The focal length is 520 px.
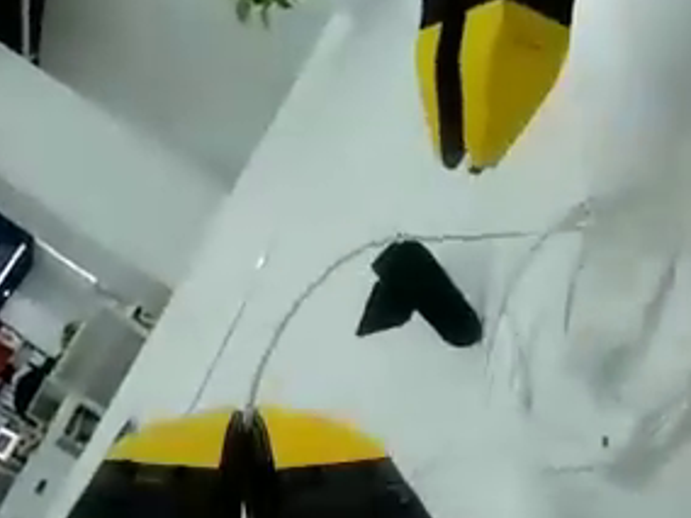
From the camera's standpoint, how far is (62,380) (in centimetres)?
179.6

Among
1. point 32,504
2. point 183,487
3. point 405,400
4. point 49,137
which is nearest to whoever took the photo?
point 183,487

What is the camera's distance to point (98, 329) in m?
1.92

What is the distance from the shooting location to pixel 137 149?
2407 millimetres

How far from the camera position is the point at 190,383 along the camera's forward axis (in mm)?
458

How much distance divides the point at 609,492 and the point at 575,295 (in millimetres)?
66

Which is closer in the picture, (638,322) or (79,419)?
(638,322)

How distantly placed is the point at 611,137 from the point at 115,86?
336.6 cm

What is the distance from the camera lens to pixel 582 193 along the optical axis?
172mm

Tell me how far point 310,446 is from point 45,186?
2494 millimetres

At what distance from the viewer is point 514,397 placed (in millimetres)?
152

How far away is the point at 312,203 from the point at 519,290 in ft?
1.00

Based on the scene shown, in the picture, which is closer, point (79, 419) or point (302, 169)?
point (302, 169)

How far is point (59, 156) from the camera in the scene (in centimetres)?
218.2

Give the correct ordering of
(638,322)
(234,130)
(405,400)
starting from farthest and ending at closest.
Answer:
(234,130), (405,400), (638,322)

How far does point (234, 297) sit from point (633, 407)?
0.43m

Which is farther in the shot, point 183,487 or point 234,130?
point 234,130

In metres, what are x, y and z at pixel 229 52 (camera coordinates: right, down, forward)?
(-0.595, -1.095, 2.516)

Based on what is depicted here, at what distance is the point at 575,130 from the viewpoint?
0.19 m

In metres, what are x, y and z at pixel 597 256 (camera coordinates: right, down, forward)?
(0.082, 0.002, 0.152)

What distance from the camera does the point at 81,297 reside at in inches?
157.81

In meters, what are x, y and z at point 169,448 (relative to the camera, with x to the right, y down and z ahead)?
(-0.032, 0.038, 0.090)

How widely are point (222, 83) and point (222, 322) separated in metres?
2.52
